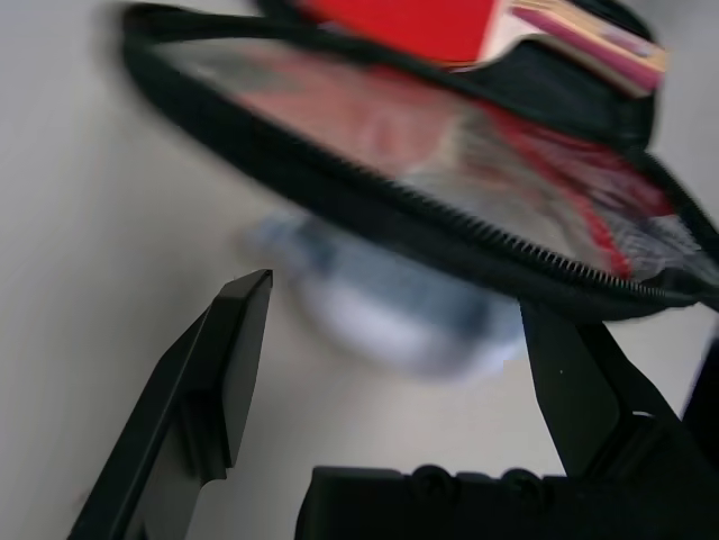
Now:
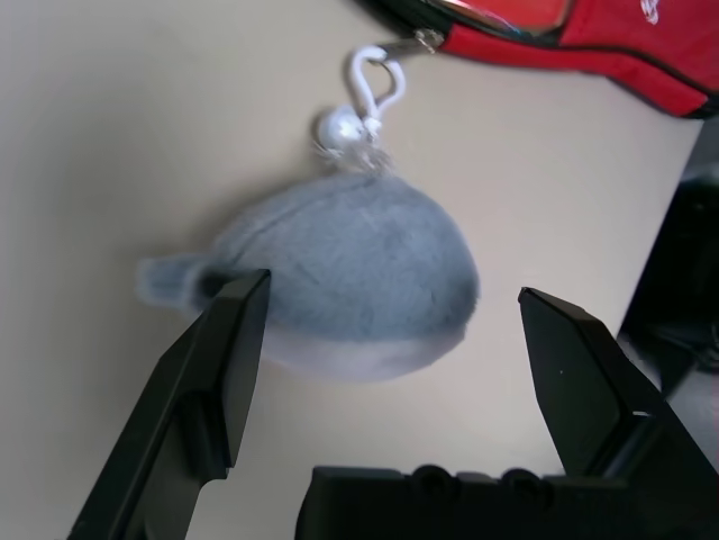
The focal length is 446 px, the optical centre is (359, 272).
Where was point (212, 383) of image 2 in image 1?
on the gripper
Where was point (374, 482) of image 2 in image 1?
on the gripper
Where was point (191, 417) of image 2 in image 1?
on the gripper
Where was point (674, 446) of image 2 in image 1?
on the gripper
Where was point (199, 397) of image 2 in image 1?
on the gripper
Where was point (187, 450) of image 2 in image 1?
on the gripper
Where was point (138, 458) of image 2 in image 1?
on the gripper
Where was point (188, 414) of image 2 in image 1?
on the gripper
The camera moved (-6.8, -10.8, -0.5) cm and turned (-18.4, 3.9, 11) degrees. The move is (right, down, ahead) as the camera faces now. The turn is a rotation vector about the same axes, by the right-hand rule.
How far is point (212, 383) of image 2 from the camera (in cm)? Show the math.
Match in image 1: it moves with the camera, so can't triangulate
Depth: about 7.8 cm
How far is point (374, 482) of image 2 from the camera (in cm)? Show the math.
Match in image 1: it moves with the camera, so can't triangulate
Depth: about 6.0 cm
